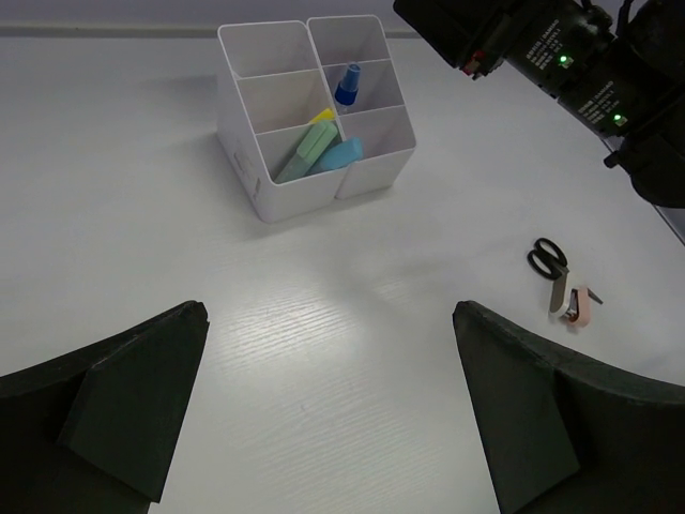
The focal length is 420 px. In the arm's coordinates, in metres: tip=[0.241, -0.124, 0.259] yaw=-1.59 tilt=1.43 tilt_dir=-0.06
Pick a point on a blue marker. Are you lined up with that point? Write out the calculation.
Blue marker: at (348, 85)
Where the gripper would land if lowered straight down: (258, 427)
Gap right in the image ≈ 0.049 m
Gap up in the image ≈ 0.316 m
Image right, in the arm's axes = (cos(yaw), sin(yaw)) = (cos(-1.59), sin(-1.59)) = (-0.019, -1.000)
Image up, in the arm's axes = (-sin(yaw), cos(yaw)) = (1.000, -0.019)
Move = gap right × image right + gap up × image up = 0.049 × (-0.019, -1.000) + 0.316 × (1.000, -0.019) = (0.315, -0.055) m
Target = tip + move = (0.241, -0.124) + (0.315, -0.055) = (0.556, -0.179) m
Distance to move = √(0.315² + (-0.055)²) = 0.320 m
Lined up (within 0.02 m)? 0.320 ≥ 0.02, so no
